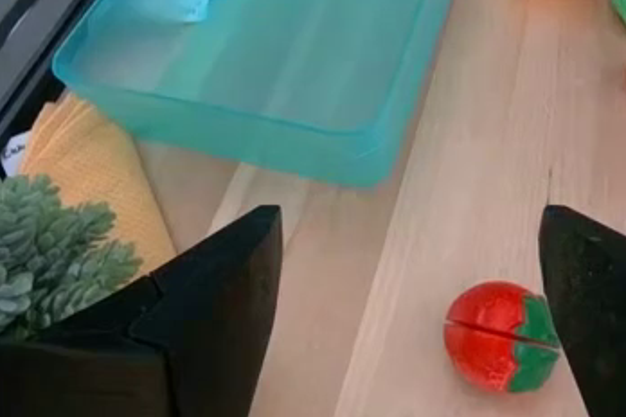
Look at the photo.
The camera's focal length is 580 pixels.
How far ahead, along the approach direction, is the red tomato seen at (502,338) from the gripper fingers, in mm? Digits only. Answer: 88
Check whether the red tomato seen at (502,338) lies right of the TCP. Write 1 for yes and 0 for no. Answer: 1
